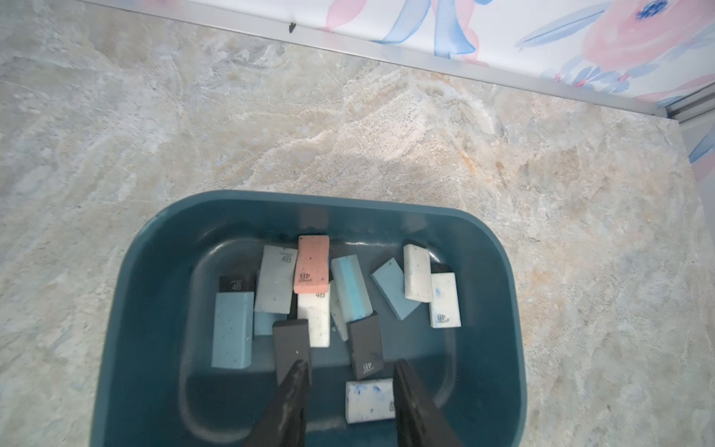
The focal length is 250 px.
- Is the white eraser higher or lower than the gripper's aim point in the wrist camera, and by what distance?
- Down by 112 millimeters
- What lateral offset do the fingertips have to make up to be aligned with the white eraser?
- Right by 12 millimeters
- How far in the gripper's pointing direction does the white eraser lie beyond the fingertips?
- 54 millimeters
